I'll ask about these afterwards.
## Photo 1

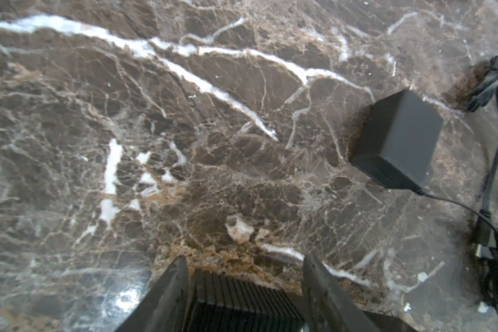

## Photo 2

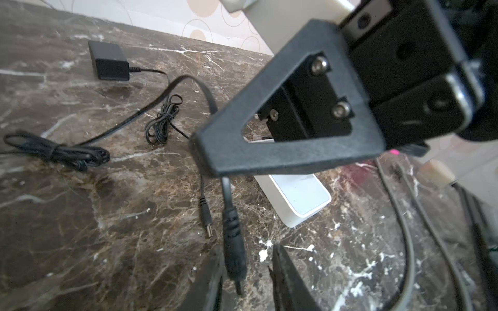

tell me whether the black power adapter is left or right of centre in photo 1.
Right
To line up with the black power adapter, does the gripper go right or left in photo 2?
Left
